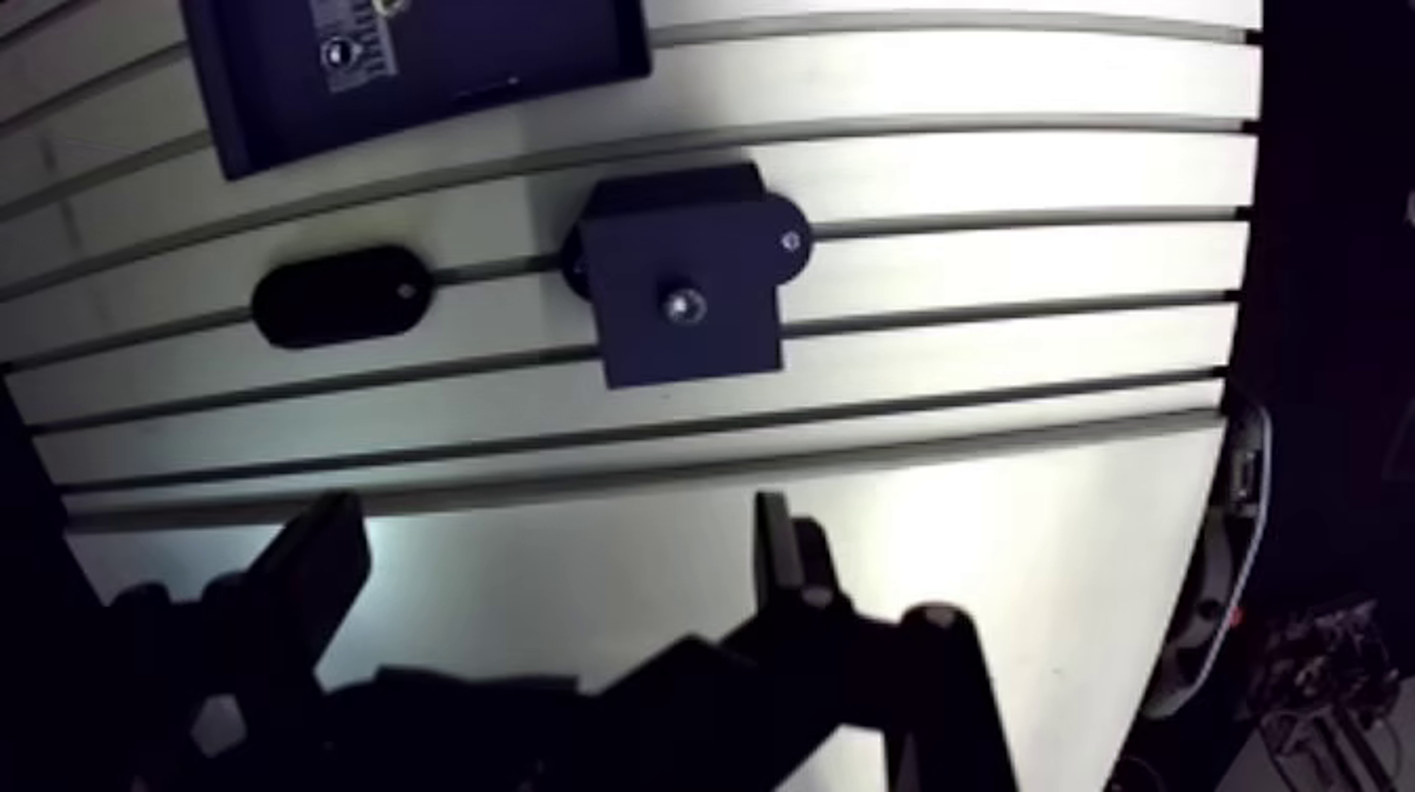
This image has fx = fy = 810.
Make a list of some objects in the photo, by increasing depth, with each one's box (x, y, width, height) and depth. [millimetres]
1. dark blue square block: [562, 164, 251, 224]; 315 mm
2. silver metal bolt: [320, 36, 42, 34]; 315 mm
3. silver metal bolt: [661, 289, 47, 37]; 320 mm
4. dark blue tray: [183, 0, 468, 179]; 325 mm
5. black oval plate: [251, 246, 185, 104]; 374 mm

